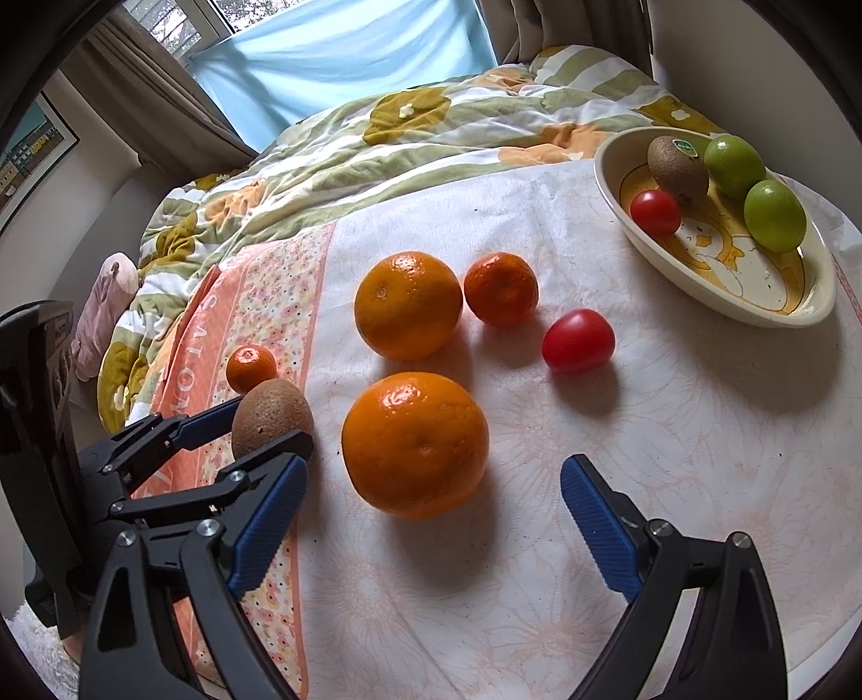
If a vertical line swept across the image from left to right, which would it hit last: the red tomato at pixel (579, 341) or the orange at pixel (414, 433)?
The red tomato

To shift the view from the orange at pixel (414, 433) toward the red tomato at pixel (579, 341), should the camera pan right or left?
Right

